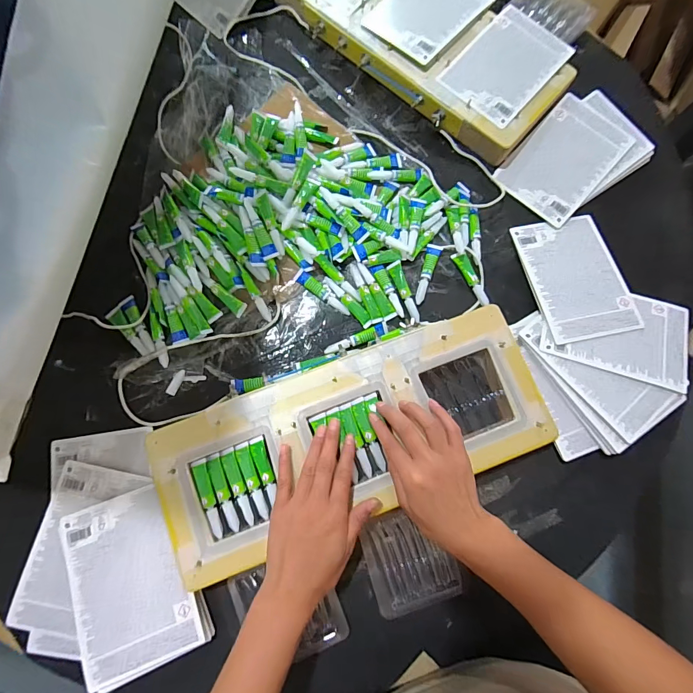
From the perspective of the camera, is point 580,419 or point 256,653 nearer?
point 256,653

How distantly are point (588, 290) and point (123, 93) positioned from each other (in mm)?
563

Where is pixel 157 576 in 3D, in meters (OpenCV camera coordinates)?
(-0.199, 0.243, 0.395)

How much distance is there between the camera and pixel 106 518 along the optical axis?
0.409 m

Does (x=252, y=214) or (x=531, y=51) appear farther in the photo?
(x=531, y=51)

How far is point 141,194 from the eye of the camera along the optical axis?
1.641 ft

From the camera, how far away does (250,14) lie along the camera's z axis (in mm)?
551

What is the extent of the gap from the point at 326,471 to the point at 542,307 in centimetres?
32.9

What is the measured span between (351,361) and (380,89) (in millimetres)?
407

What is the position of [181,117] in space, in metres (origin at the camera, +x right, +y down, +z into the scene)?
(-0.232, -0.322, 0.527)

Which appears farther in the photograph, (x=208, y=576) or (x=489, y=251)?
(x=489, y=251)

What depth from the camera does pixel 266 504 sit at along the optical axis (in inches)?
15.67

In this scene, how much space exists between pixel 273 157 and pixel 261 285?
169 mm

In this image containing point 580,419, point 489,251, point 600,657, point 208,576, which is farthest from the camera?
point 489,251

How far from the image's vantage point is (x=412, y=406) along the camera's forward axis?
0.396 m

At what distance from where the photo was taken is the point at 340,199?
470mm

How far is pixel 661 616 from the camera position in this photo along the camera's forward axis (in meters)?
1.059

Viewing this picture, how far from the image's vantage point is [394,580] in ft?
1.352

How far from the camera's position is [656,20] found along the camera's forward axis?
1.088 metres

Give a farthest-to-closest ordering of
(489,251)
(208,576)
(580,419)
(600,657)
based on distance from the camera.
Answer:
(489,251) > (580,419) > (208,576) > (600,657)

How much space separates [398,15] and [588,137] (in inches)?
12.17

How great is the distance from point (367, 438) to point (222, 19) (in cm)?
63.1

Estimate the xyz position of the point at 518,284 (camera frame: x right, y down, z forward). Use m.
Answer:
(0.222, -0.080, 0.486)
